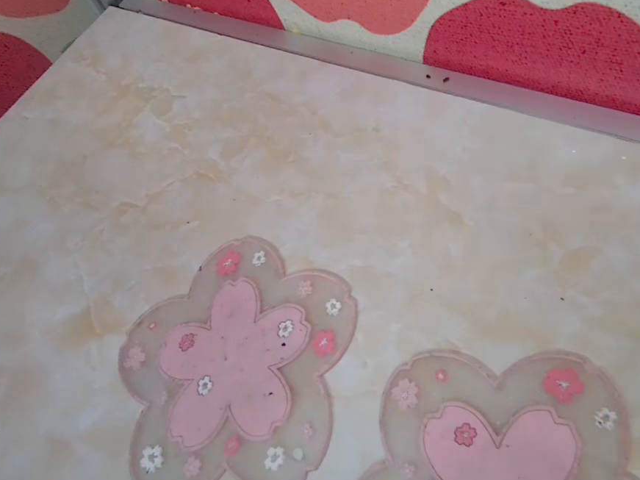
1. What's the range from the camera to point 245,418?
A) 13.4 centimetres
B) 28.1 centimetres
B
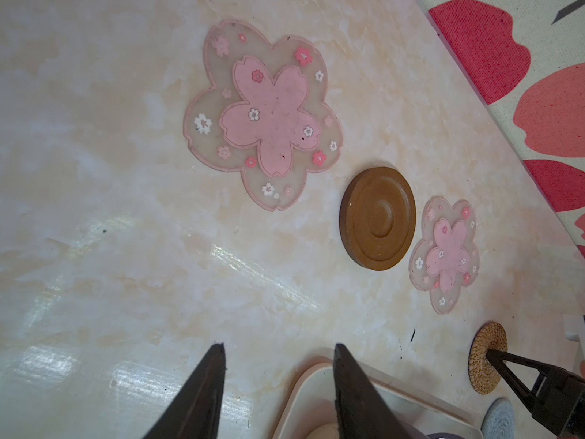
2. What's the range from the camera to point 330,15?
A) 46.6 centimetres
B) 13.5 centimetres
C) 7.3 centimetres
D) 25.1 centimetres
D
